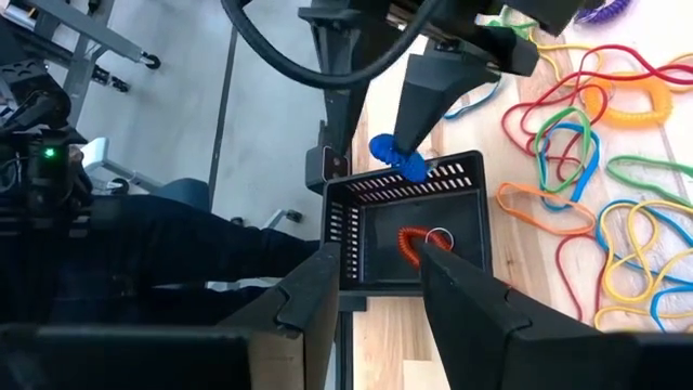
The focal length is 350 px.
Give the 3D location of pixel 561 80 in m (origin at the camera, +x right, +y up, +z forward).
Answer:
(0.190, 0.103, 0.308)

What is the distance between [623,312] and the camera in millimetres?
241

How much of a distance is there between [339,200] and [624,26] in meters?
0.291

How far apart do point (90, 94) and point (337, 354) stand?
433.5cm

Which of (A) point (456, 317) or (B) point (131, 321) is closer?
(A) point (456, 317)

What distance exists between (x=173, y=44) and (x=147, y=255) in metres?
2.903

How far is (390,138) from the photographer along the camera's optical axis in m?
0.239

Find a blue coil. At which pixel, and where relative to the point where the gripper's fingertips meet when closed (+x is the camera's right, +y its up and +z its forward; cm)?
(395, 159), offset (2.2, 4.3, 12.2)

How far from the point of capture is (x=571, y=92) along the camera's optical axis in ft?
0.986

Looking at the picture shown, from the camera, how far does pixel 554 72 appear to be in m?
0.314

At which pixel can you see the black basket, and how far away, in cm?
(409, 234), 34.3 cm

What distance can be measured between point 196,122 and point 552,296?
2506 millimetres

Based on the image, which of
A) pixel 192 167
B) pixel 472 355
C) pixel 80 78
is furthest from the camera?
pixel 80 78

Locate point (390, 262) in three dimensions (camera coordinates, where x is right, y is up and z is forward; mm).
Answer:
(43, -65, 350)

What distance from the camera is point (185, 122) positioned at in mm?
2481

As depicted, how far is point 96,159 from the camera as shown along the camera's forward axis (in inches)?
40.89

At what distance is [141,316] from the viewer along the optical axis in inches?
26.87

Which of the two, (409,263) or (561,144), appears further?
(409,263)

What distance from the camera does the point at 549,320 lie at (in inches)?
2.39
